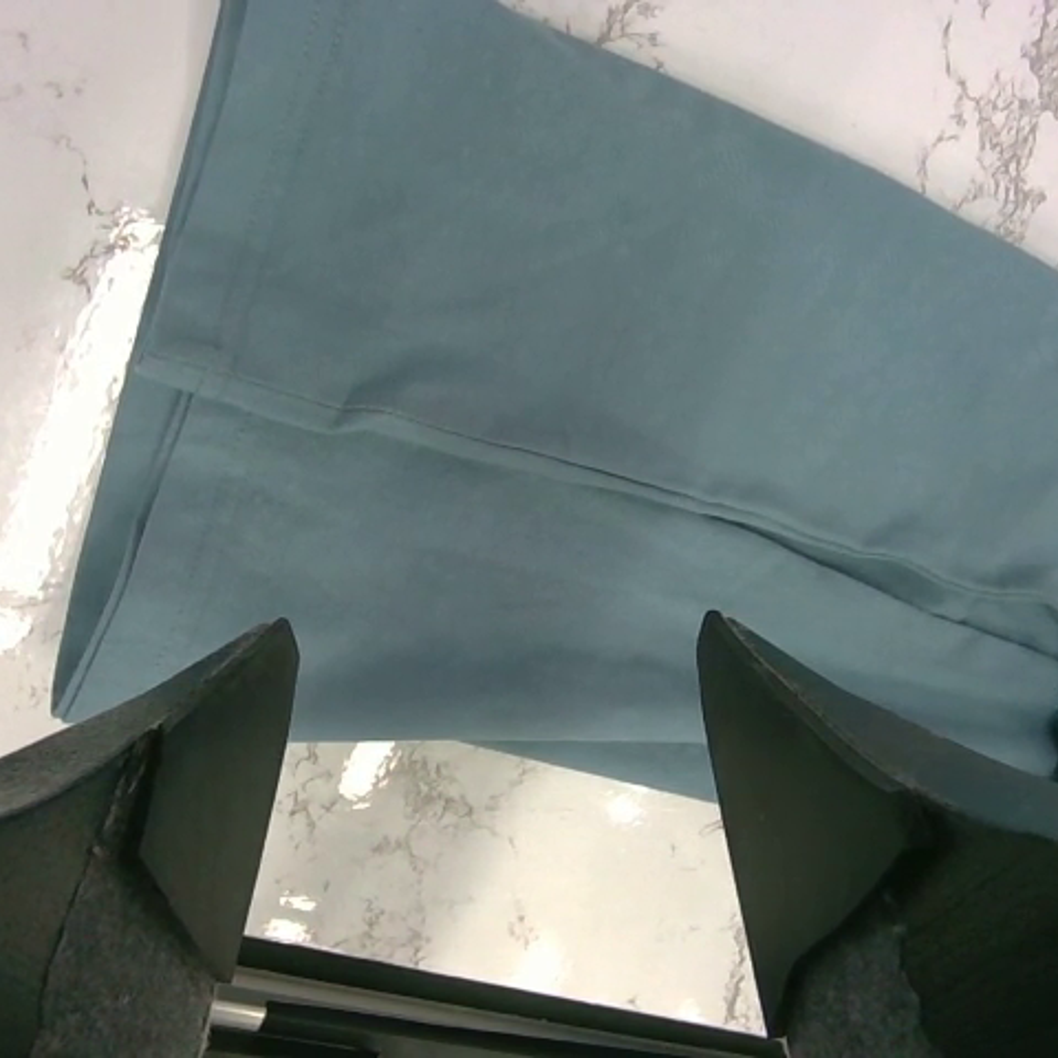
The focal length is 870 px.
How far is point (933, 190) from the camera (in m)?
0.300
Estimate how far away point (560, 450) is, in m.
0.291
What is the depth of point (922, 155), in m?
0.296
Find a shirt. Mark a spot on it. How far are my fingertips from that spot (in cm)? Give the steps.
Where the fingertips would meet: at (491, 640), depth ≈ 14.9 cm
Shirt: at (622, 375), depth ≈ 29.0 cm
Forward = object depth − fingertip depth = 29.0 − 14.9 = 14.1 cm
Right of the fingertips ≈ 4.2 cm
Down from the fingertips ≈ -7.1 cm
Straight-line distance = √(forward² + right² + down²) = √(14.1² + 4.2² + (-7.1)²) = 16.3 cm
